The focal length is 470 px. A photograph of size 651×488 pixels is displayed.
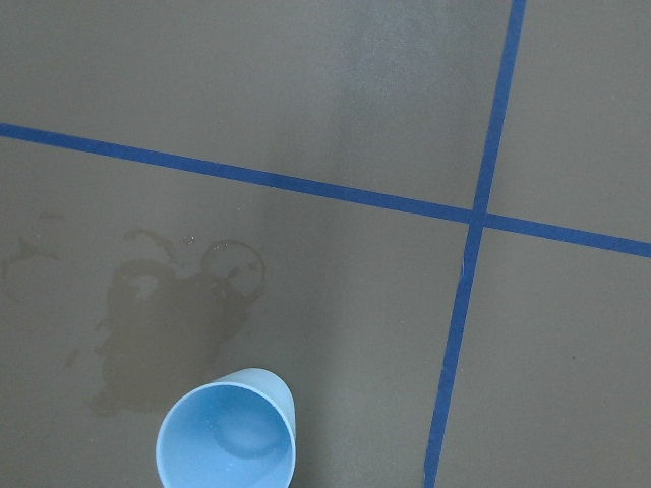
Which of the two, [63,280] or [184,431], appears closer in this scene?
[184,431]

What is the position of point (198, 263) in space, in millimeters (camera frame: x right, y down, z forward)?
(-93, 16, 343)

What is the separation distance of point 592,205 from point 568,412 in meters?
0.147

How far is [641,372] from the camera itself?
327 mm

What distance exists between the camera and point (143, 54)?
0.349 m

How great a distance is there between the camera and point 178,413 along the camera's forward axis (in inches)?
10.61

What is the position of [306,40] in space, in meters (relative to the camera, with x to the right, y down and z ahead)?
(-0.014, -0.148, 0.344)

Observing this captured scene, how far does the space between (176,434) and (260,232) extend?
14.3 centimetres

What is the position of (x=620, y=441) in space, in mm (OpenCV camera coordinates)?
(207, 140, 327)

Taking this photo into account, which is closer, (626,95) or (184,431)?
(184,431)

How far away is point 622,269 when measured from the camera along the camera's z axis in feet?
1.081

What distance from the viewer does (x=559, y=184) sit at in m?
0.333

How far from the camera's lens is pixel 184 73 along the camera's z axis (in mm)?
347

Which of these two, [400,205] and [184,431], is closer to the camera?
[184,431]

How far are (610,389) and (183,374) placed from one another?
0.996 ft

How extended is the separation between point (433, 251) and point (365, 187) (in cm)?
6.7

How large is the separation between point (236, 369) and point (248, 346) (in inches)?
0.75

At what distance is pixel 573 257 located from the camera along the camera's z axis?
0.331 metres

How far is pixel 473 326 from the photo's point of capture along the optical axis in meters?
0.333

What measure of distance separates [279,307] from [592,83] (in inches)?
10.85

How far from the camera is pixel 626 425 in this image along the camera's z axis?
1.072 ft
